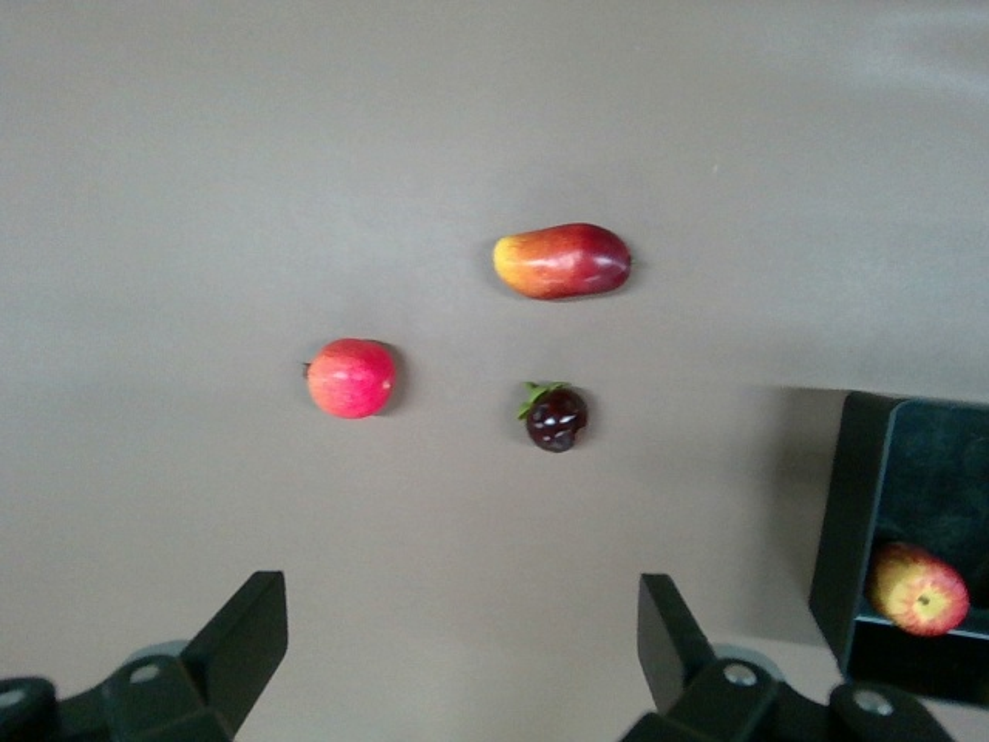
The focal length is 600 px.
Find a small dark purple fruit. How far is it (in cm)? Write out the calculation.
Location: (557, 416)
Edge pixels: (538, 446), (574, 391)
Size in the image = √((574 - 538)² + (446 - 391)²) = 66 px
True size ≈ 6.1 cm
Depth = focal length × true size / size in the image = 600 × 6.1 / 66 = 55.5 cm
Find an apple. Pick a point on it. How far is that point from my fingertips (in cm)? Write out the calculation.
Where the fingertips would meet: pixel (461, 604), depth ≈ 16.4 cm
Apple: pixel (920, 588), depth ≈ 49.7 cm
Ahead = object depth - fingertip depth = 49.7 - 16.4 = 33.3 cm
Right of the fingertips ≈ 36.3 cm
Down from the fingertips ≈ 11.4 cm
Total distance = √(ahead² + right² + down²) = √(33.3² + 36.3² + 11.4²) = 50.6 cm
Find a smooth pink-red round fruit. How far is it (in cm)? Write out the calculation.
Location: (350, 379)
Edge pixels: (306, 378), (396, 378)
Size in the image = 396 - 306 = 90 px
True size ≈ 8.2 cm
Depth = focal length × true size / size in the image = 600 × 8.2 / 90 = 54.7 cm
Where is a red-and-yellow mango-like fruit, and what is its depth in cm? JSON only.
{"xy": [563, 262], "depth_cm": 51.3}
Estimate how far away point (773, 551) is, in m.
0.58
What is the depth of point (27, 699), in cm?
9.6
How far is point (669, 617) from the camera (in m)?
0.13
